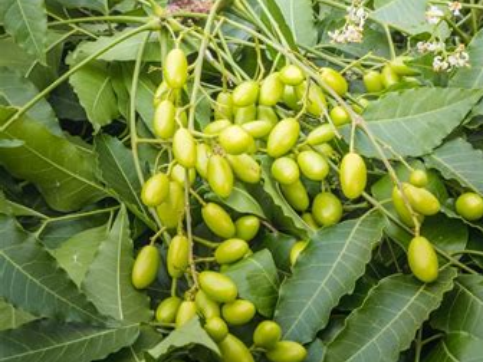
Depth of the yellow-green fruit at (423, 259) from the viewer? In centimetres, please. That's 39.6 centimetres.
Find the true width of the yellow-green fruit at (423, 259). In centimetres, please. Just about 0.9 centimetres.
